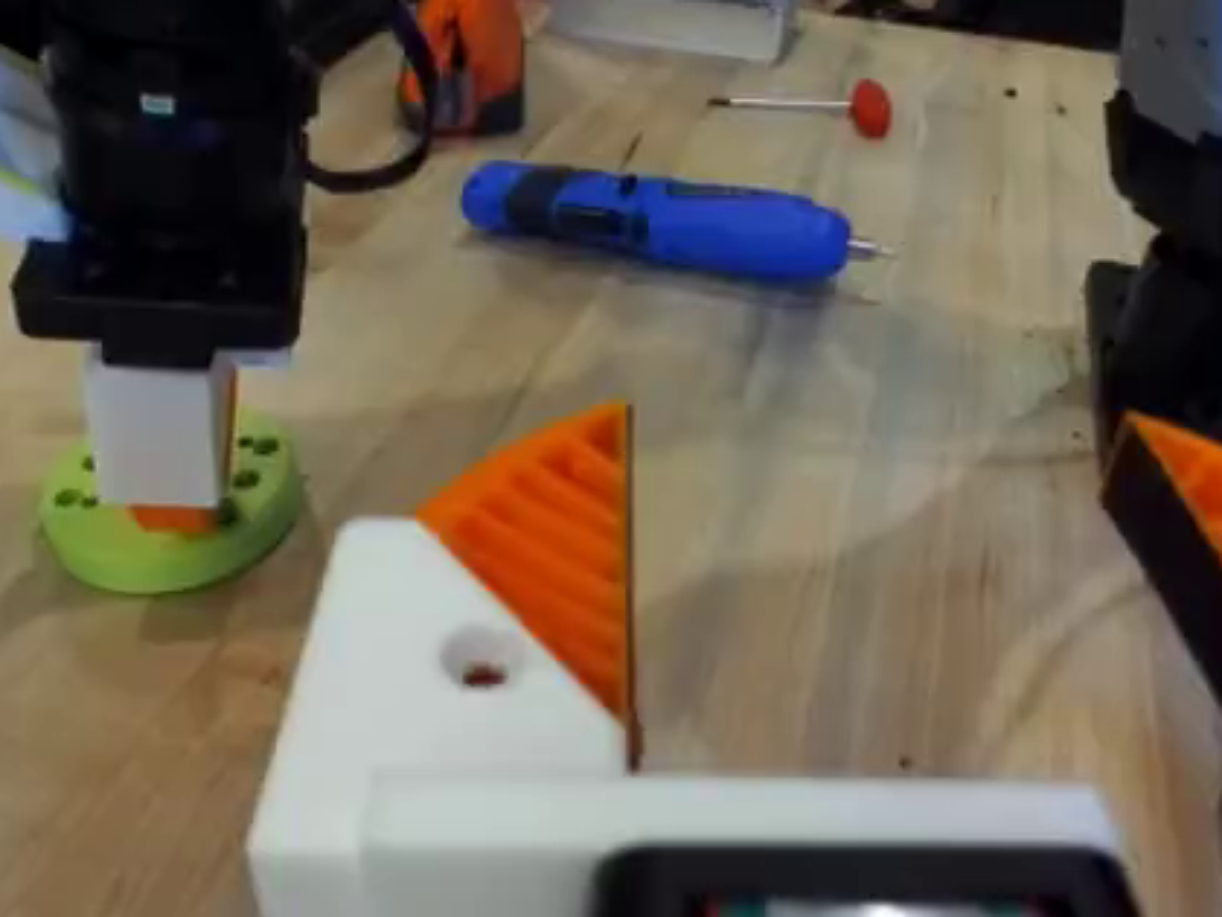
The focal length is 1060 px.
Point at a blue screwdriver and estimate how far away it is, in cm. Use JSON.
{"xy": [656, 216], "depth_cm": 53.9}
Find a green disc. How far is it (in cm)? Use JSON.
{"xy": [138, 560], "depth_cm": 35.7}
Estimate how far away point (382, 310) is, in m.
0.519
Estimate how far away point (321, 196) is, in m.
0.611
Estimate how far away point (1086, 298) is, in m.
0.548
